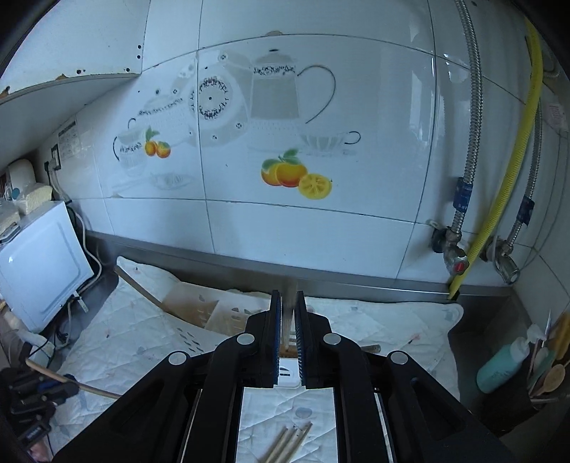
**Question:** Is it the case that point column 175, row 81 lies farther from the camera than point column 432, row 317? Yes or no?
**Answer:** no

**Question:** Is the caddy at column 214, row 315 nearer than 0.4 m to the camera or not? Yes or no?
**Answer:** yes

**Question:** Which one is farther, camera-wise: point column 456, row 315 or point column 397, row 183?
**Answer:** point column 456, row 315

**Question:** I need to know which of point column 252, row 376 and point column 186, row 337 is farther from the camera.
**Answer:** point column 186, row 337

**Question:** Can you tell how far point column 265, row 79 is from the camera, in m? Round it. Leave out the unit.
**Answer:** 0.23

